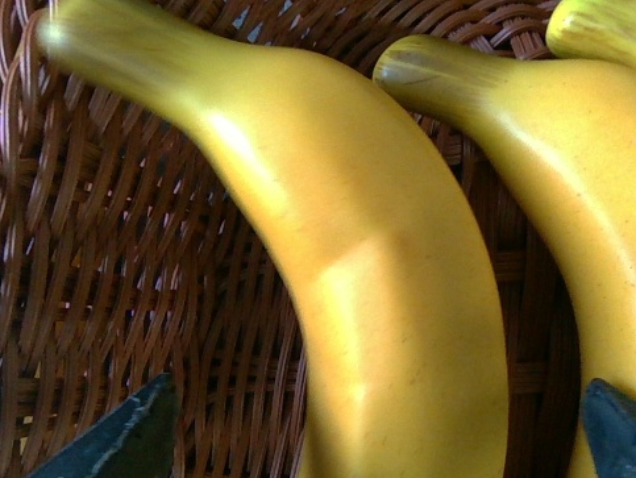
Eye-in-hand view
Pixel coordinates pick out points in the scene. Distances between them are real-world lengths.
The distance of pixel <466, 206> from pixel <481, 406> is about 1.4 inches.
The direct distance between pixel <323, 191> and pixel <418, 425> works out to 1.6 inches.
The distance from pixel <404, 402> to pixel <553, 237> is 2.0 inches.
